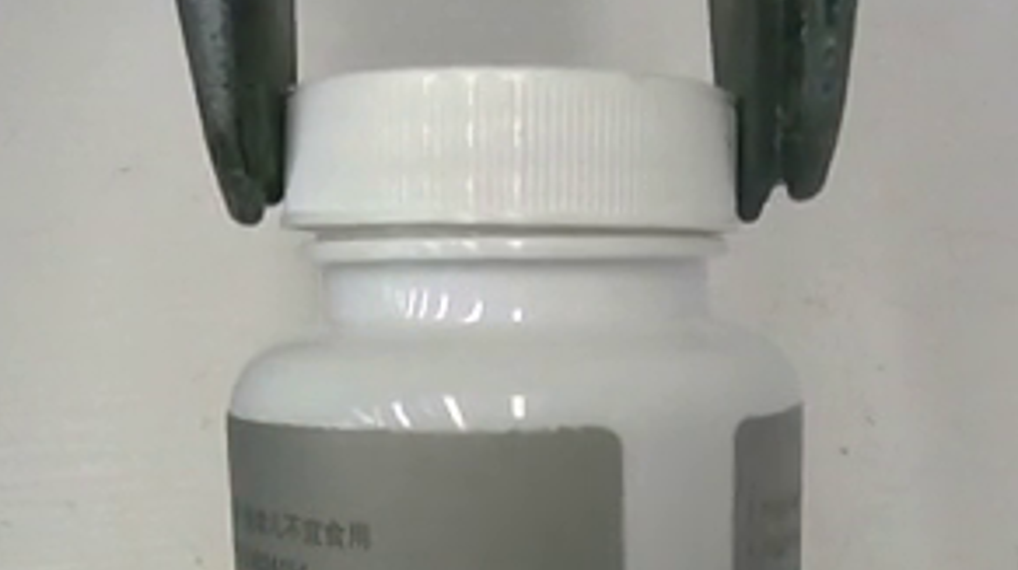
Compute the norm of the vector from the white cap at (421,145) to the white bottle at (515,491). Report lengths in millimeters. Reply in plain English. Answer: The Euclidean distance from the white cap at (421,145) to the white bottle at (515,491) measures 27 mm.
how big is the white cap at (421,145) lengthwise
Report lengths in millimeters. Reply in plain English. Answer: The maximum extent of the white cap at (421,145) is roughly 36 mm.
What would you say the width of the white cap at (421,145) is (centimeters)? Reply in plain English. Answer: The real width of the white cap at (421,145) is roughly 1.1 cm.
